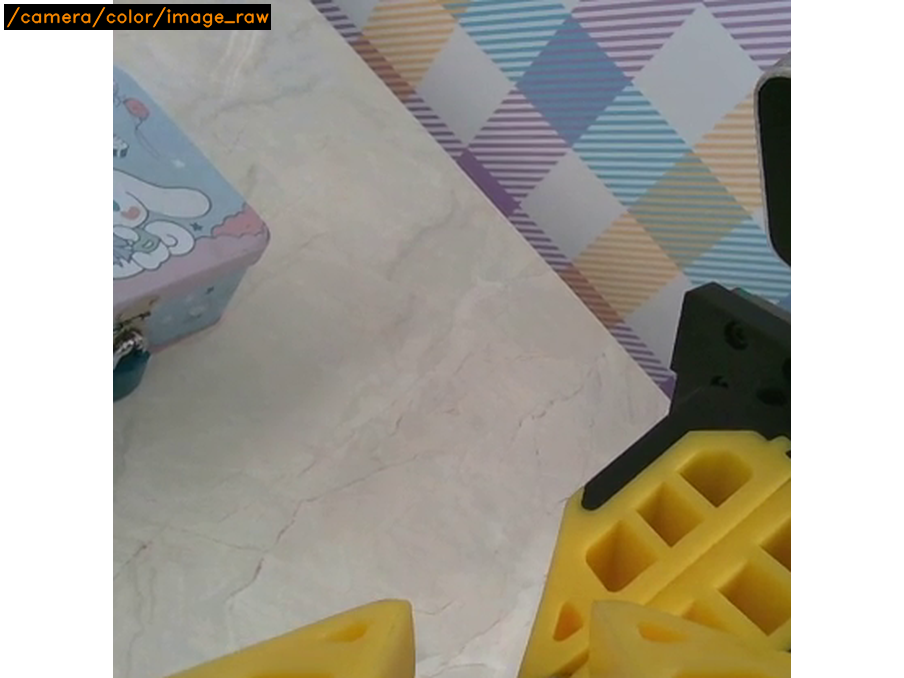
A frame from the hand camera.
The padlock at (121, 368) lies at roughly 30 cm from the camera.
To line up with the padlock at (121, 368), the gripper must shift left.
